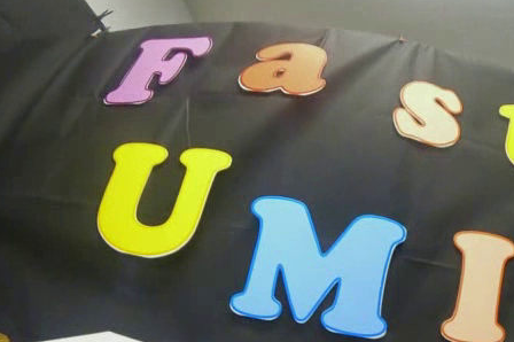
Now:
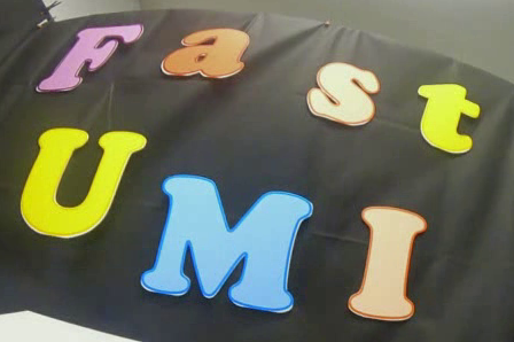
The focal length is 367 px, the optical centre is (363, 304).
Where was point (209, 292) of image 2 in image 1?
[301, 317]
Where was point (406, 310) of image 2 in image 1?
[498, 336]
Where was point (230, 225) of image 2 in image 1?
[322, 249]
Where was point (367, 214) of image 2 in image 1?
[459, 238]
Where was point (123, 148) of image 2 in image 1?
[207, 166]
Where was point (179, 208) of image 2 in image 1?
[269, 230]
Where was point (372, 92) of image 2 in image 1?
[455, 112]
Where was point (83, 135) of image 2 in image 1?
[161, 152]
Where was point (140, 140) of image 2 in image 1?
[225, 158]
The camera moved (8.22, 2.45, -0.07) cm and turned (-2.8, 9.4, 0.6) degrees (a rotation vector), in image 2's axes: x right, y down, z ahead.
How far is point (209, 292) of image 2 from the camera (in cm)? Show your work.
In image 1: (301, 317)
Lens distortion: too large to triangulate
Depth by eye ~ 78.8 cm
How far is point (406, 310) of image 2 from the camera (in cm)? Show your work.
In image 1: (498, 336)
Lens distortion: too large to triangulate
Depth by eye ~ 90.3 cm
